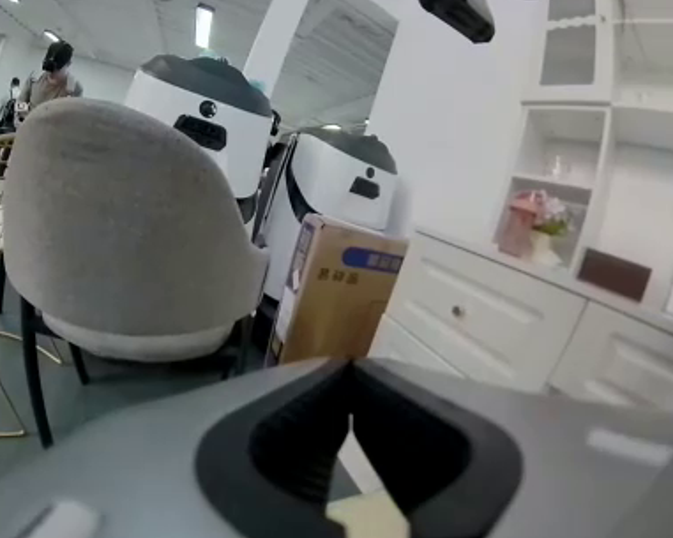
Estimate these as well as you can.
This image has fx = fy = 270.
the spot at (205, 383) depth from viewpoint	0.903 meters
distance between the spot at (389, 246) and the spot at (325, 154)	0.491 meters
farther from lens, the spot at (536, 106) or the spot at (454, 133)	the spot at (454, 133)
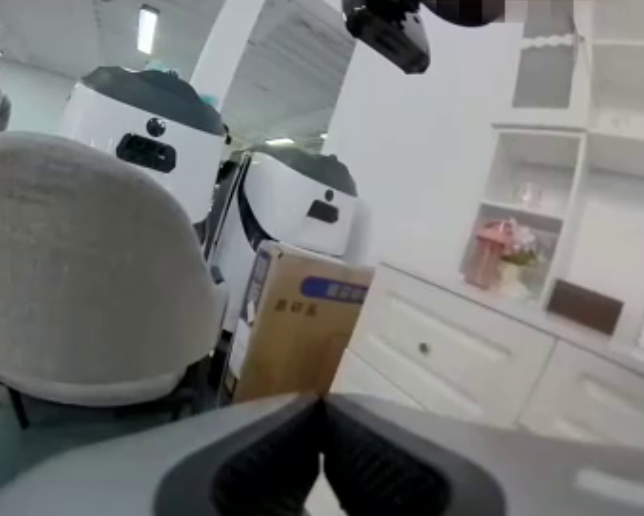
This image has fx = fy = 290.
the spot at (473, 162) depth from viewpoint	1.085 meters
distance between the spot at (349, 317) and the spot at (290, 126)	4.883 meters
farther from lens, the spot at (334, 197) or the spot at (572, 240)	the spot at (334, 197)
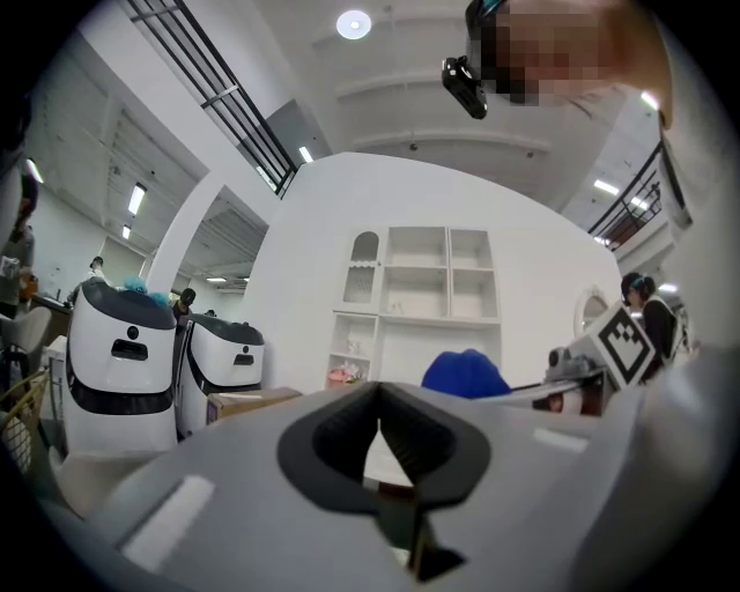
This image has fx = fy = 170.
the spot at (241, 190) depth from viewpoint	1.466 meters
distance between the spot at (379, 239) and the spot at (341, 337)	0.710 meters
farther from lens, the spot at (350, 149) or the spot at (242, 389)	the spot at (350, 149)
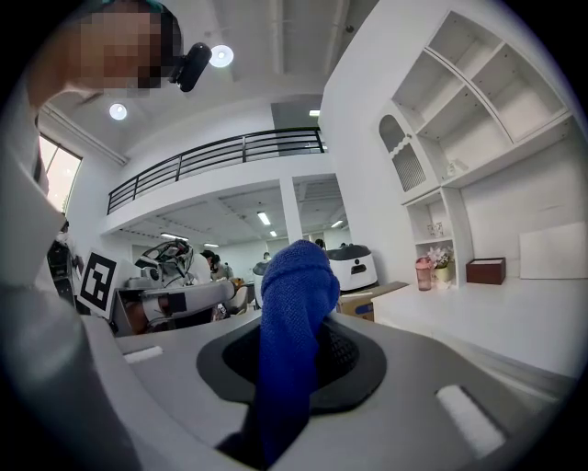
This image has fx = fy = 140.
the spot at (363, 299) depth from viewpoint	0.910 meters
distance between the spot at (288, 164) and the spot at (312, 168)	0.428 meters
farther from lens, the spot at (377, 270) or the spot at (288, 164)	the spot at (288, 164)
